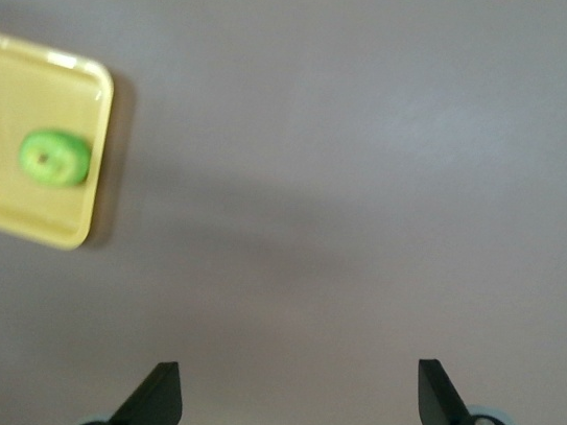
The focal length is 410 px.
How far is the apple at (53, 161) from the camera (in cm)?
53.4
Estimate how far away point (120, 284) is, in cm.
61.1
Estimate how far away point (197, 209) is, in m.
0.580
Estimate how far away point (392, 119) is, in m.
0.532
